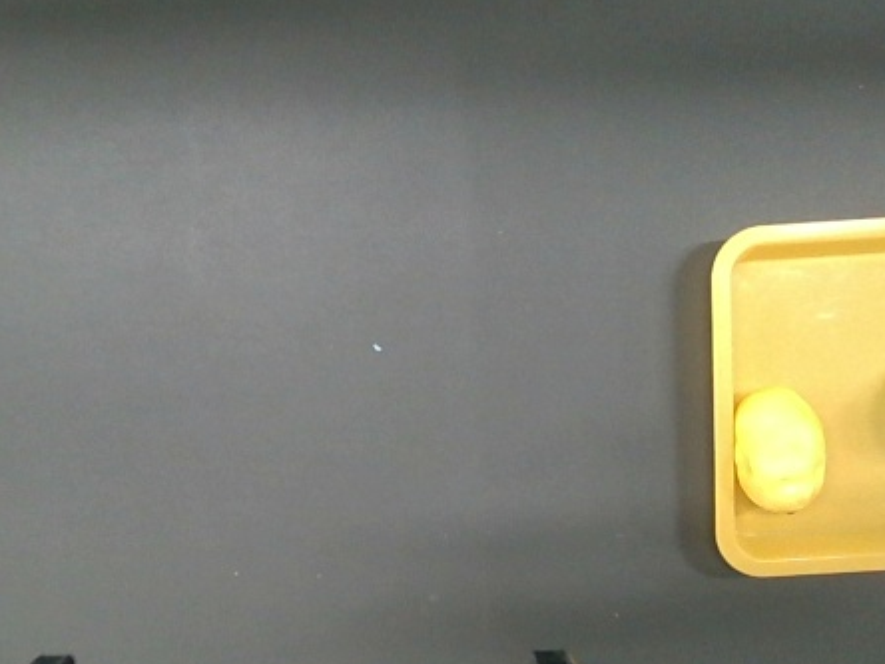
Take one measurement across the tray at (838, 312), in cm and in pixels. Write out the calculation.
Physical span ≈ 26.4 cm
Edges: (848, 222), (853, 571)
Apparent span = sqrt((853 - 848)^2 + (571 - 222)^2) = 349 px
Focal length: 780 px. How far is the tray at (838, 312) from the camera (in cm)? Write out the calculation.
Distance from the camera = focal length * physical span / apparent span = 780 * 26.4 / 349 = 59.0 cm
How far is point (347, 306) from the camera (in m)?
0.603
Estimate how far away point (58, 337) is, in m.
0.613
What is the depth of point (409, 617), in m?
0.626
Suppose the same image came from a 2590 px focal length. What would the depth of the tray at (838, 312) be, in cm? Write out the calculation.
Distance from the camera = focal length * physical span / apparent span = 2590 * 26.4 / 349 = 195.9 cm
